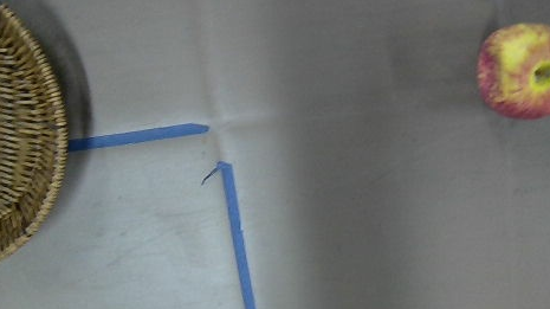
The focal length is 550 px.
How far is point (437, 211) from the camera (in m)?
0.480
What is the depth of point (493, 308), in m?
0.503
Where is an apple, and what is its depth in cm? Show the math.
Position in the image: (530, 70)
Edge pixels: (531, 24), (531, 118)
Apparent span = 118 − 24 = 94 px
Physical span ≈ 6.8 cm
Depth = focal length × physical span ÷ apparent span = 550 × 6.8 ÷ 94 = 39.8 cm
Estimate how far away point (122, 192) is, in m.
0.474
